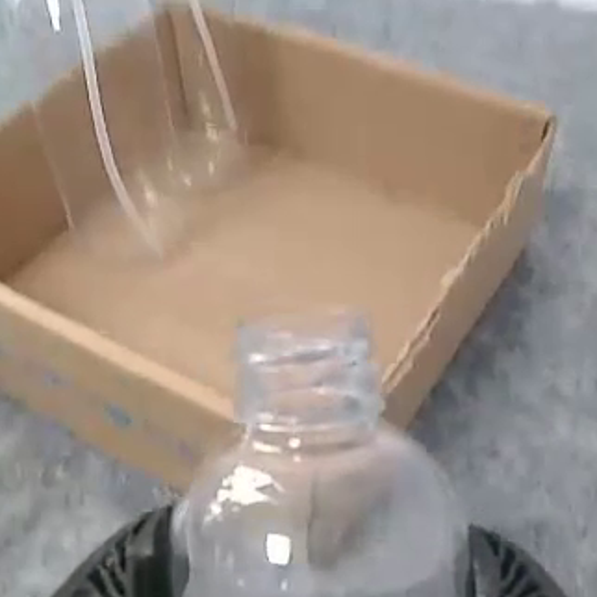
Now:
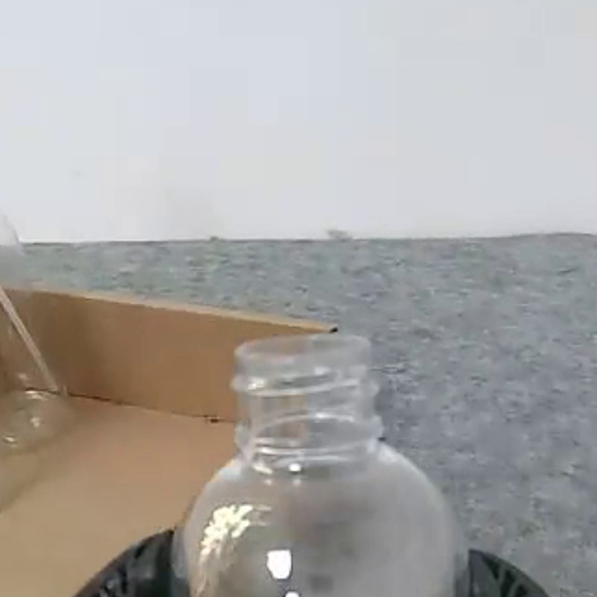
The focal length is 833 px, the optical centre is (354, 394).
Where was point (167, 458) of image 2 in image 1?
[346, 226]
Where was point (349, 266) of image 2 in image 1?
[556, 38]
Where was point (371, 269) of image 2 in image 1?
[581, 47]
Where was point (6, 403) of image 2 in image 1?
[187, 139]
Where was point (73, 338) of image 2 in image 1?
[261, 78]
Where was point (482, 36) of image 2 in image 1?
out of view
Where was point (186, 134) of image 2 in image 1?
out of view
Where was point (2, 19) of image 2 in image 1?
out of view
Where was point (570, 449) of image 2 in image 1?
out of view
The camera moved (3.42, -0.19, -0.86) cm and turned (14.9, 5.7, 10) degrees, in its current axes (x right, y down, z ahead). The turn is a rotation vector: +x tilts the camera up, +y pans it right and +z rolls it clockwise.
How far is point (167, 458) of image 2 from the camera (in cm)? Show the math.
Match in image 1: (346, 226)
Lens distortion: small
With the camera's turn undone = (346, 226) rotated by (-14.9, -5.7, -10) degrees = (254, 455)
Shift in x = 254 − 167 = 87 px
Pixels from centre = 254 − 354 = -100 px
Depth = (focal length × move right − pixels from centre × move ahead) / shift = (833 × 3.42 − (-100) × (-0.86)) / 87 = (2848.86 − 86) / 87 = 2762.86 / 87 = 31.8 cm
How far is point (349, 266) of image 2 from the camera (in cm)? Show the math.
Match in image 1: (556, 38)
Lens distortion: small
With the camera's turn undone = (556, 38) rotated by (-14.9, -5.7, -10) degrees = (418, 256)
Shift in x = 418 − 349 = 69 px
Pixels from centre = 418 − 354 = 64 px
Depth = (focal length × move right − pixels from centre × move ahead) / shift = (833 × 3.42 − 64 × (-0.86)) / 69 = (2848.86 − (-55.04)) / 69 = 2903.9 / 69 = 42.1 cm
